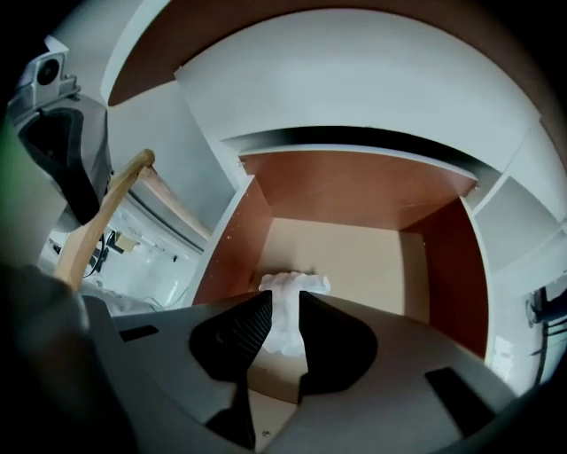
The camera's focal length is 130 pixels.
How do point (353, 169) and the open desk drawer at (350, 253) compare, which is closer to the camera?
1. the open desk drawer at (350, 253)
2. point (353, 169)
2
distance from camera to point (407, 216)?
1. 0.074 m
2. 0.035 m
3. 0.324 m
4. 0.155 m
4
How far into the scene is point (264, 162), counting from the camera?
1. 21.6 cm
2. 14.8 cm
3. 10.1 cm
2
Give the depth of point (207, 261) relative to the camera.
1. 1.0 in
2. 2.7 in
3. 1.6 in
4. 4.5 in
4
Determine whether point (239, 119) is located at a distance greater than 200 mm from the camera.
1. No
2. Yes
1
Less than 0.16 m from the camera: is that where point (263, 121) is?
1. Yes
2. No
1
